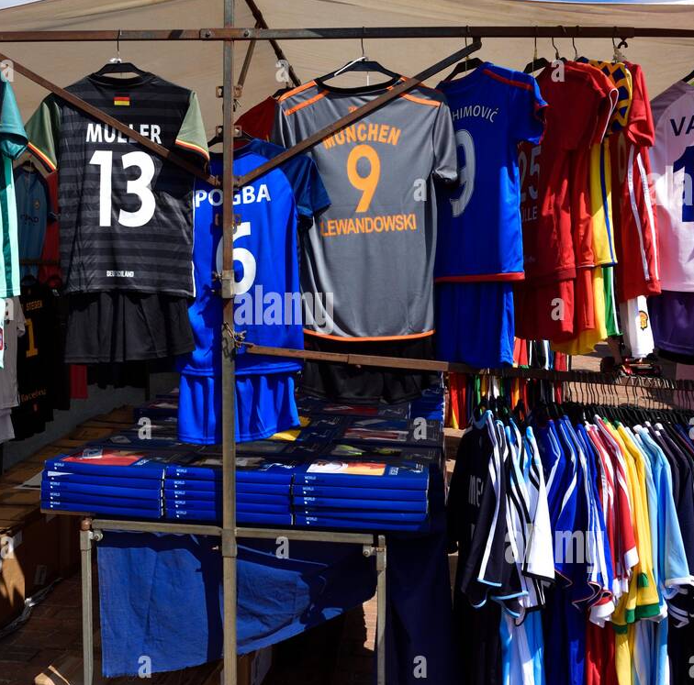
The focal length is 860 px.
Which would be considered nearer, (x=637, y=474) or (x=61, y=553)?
(x=637, y=474)

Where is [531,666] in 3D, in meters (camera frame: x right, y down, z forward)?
(0.68, 1.20, 3.25)

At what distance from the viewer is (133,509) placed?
3.39m

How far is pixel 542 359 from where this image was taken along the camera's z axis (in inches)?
186

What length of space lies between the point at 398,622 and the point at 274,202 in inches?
69.2

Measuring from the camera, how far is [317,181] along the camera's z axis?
353 cm

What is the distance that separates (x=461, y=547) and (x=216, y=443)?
3.58 feet

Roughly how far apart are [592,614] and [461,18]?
2.81 meters

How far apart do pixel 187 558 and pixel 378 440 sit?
1030 mm

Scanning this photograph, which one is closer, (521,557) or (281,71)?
(521,557)

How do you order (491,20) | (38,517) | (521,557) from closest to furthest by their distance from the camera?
(521,557)
(491,20)
(38,517)

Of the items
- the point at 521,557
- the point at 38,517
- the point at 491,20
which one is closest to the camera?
the point at 521,557

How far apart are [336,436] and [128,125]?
1672 mm

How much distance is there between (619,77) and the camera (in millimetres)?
3381

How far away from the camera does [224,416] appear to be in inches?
130

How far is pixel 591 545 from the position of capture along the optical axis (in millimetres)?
3105

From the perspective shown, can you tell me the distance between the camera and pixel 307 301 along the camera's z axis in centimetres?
359

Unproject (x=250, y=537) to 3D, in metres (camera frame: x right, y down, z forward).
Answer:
(-0.39, 0.78, 3.41)

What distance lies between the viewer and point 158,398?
16.5ft

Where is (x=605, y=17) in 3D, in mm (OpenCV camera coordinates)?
(1080, -1365, 3737)

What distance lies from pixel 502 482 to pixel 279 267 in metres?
1.20

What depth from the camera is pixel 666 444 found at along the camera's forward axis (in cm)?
334

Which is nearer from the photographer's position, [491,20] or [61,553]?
[491,20]
